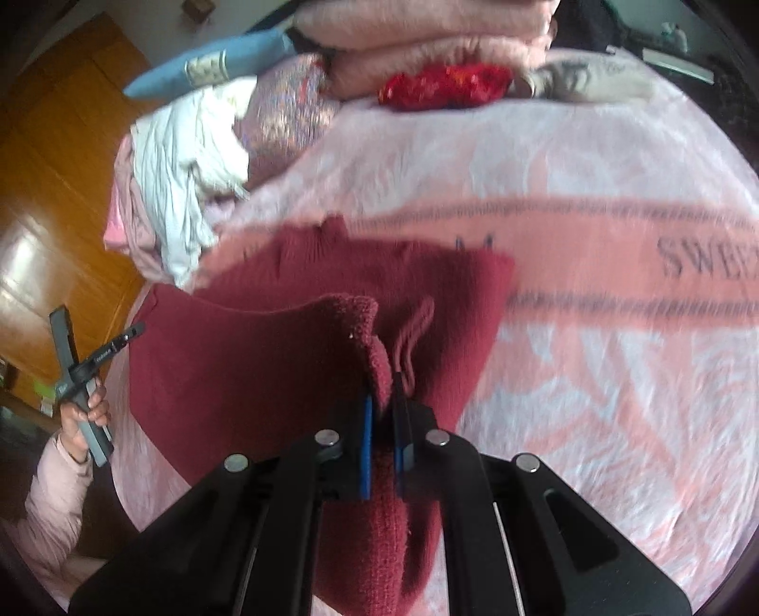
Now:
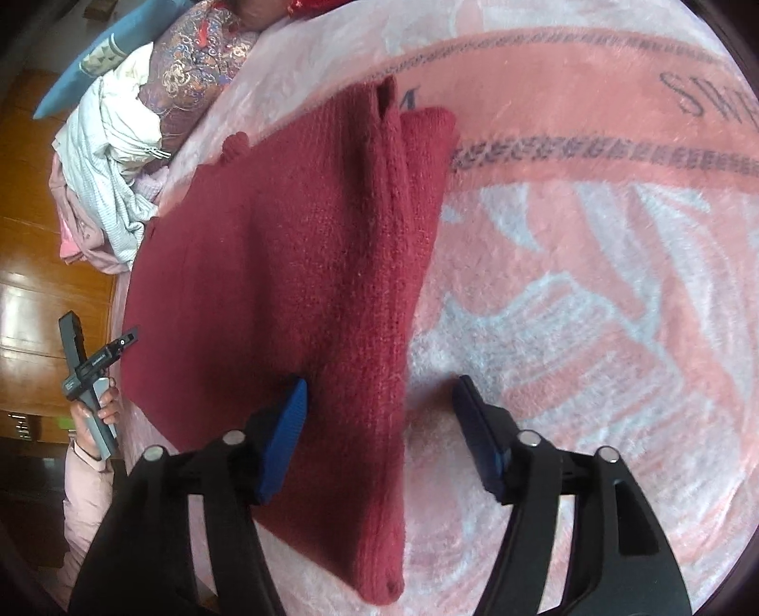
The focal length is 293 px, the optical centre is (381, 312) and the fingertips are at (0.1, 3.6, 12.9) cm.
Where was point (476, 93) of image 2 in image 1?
[534, 250]
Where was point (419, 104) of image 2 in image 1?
[495, 248]
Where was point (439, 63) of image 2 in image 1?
[513, 217]
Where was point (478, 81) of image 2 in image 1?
[536, 241]
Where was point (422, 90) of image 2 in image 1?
[498, 235]
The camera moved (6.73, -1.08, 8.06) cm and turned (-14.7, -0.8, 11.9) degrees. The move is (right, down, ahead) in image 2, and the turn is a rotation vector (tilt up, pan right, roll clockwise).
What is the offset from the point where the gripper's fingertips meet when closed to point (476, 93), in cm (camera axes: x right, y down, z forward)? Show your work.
Same point in image 1: (534, 250)
Lens distortion: large, but it mostly cancels out here
Without the rotation = (534, 250) rotated by (14.7, 0.8, -11.9) degrees = (530, 129)
Parallax in x = 530 − 476 = 54 px
Pixels from centre = 530 − 381 = 149 px
Depth = (focal length × move right − pixels from centre × move ahead) / parallax = (293 × 6.73 − 149 × 8.06) / 54 = (1971.89 − 1200.94) / 54 = 770.95 / 54 = 14.3 cm
Right of the camera ≈ 6.2 cm
Down from the camera ≈ -14.2 cm
Offset = (right, down, depth) − fingertips = (6.2, -14.2, 14.3) − (0.1, 3.6, 12.9) = (6.1, -17.8, 1.4) cm
Would the fingertips close on that exact spot? no
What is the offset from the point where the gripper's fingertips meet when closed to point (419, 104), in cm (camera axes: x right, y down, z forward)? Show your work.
Same point in image 1: (495, 248)
Lens distortion: large, but it mostly cancels out here
Without the rotation = (495, 248) rotated by (14.7, 0.8, -11.9) degrees = (487, 136)
Parallax in x = 487 − 419 = 68 px
Pixels from centre = 487 − 381 = 106 px
Depth = (focal length × move right − pixels from centre × move ahead) / parallax = (293 × 6.73 − 106 × 8.06) / 68 = (1971.89 − 854.36) / 68 = 1117.53 / 68 = 16.4 cm
Right of the camera ≈ 2.6 cm
Down from the camera ≈ -14.3 cm
Offset = (right, down, depth) − fingertips = (2.6, -14.3, 16.4) − (0.1, 3.6, 12.9) = (2.5, -17.9, 3.5) cm
Would the fingertips close on that exact spot? no
